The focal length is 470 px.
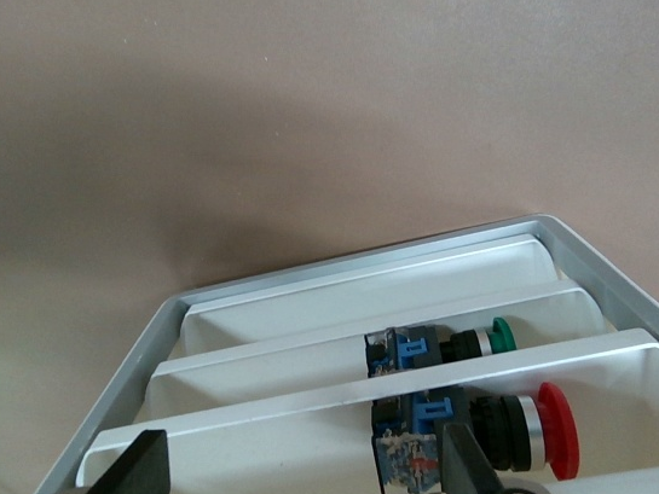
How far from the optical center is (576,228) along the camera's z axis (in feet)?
1.055

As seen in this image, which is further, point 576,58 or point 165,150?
point 165,150

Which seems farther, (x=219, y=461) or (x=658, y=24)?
(x=658, y=24)

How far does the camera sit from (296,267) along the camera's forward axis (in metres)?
0.341

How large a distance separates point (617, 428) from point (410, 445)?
90 mm

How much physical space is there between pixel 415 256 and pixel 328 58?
0.461 ft

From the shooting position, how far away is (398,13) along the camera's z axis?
10.74 inches

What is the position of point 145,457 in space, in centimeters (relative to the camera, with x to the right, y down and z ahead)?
(-5.2, 6.0, 13.2)

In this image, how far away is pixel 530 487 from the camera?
10.8 centimetres

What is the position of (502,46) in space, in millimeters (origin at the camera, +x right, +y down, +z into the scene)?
(102, -119, 277)

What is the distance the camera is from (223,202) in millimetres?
327

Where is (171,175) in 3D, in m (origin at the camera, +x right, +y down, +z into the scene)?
(-0.107, -0.048, 0.321)

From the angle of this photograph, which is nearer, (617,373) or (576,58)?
(617,373)

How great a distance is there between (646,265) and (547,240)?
9.6cm

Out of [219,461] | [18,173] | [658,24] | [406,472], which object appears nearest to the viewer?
[406,472]

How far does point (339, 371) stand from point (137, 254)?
182 mm

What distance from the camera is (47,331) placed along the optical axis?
38.2 centimetres

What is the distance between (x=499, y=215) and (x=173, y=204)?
22.7 cm

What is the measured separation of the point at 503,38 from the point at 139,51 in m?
0.218

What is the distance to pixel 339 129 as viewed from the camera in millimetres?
302

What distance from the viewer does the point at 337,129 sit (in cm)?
30.2

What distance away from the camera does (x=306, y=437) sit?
205 mm

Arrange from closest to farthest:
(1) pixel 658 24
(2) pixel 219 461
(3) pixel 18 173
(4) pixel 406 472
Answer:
(4) pixel 406 472 → (2) pixel 219 461 → (1) pixel 658 24 → (3) pixel 18 173
